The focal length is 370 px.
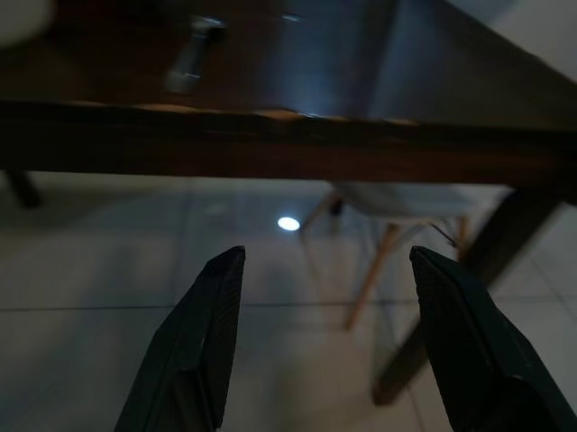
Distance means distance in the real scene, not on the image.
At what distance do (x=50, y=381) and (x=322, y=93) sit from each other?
897 mm

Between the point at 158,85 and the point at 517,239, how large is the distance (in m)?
0.45

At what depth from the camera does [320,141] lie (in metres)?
0.30

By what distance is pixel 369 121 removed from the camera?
0.962 feet

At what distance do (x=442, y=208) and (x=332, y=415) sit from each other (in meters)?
0.53

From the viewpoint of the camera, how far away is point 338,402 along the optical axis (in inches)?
33.03

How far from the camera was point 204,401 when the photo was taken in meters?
0.07

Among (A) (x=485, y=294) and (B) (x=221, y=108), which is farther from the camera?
(B) (x=221, y=108)

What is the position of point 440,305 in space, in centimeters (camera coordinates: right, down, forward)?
(3.7, 2.3, 8.9)

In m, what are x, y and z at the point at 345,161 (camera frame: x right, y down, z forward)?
(0.049, -0.044, 0.317)

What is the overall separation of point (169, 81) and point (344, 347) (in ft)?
2.74

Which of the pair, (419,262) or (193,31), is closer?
(419,262)

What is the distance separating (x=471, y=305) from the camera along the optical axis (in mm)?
80

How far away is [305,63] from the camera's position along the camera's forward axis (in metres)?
0.37

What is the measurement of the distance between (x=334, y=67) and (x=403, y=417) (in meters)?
0.80

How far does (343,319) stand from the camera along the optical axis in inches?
40.50

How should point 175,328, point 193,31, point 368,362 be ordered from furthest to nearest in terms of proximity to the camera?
point 368,362 → point 193,31 → point 175,328

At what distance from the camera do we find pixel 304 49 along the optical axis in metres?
0.40

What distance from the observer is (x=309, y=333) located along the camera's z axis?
97.7 cm

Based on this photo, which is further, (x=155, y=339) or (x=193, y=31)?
(x=193, y=31)

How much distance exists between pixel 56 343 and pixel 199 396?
101.3cm

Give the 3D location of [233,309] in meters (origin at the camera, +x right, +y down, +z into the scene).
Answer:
(-0.015, 0.026, 0.097)

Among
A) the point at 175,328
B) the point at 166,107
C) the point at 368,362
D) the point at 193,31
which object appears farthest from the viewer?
the point at 368,362
